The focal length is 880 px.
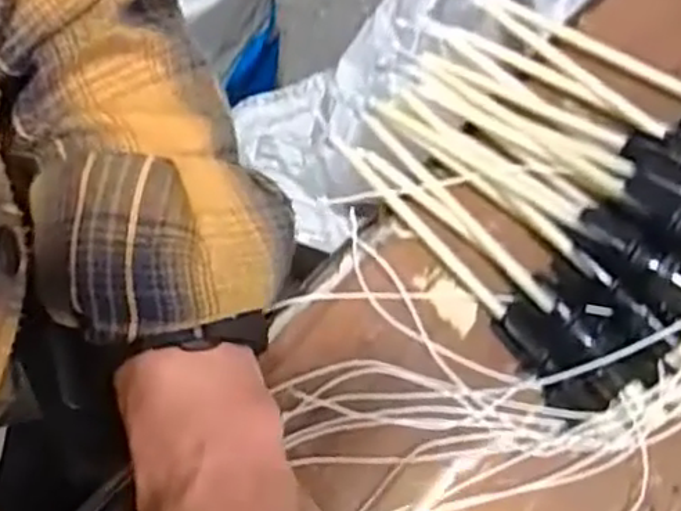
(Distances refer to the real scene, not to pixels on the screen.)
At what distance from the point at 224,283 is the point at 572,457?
22.6cm

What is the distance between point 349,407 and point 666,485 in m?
0.162

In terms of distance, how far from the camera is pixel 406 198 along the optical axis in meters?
0.448

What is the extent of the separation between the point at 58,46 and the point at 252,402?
129 millimetres

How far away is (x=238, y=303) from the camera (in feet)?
0.932

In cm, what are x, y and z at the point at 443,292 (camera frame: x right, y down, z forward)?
(5.1, 2.0, 44.8)

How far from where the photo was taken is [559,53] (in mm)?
474

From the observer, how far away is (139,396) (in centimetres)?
27.5

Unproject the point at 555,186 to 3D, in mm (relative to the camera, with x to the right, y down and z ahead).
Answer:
(103, -31, 439)

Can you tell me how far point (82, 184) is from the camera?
0.944ft

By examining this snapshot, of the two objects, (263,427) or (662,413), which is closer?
(263,427)

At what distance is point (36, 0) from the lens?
0.272 m

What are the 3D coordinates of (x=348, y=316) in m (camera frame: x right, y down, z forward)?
(0.003, 0.032, 0.441)

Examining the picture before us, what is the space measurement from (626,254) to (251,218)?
19.3cm

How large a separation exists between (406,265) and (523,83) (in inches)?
4.37

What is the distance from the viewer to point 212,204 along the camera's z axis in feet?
0.956

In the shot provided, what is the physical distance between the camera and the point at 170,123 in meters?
0.295

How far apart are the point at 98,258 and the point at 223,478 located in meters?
0.080

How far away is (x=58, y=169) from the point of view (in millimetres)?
297
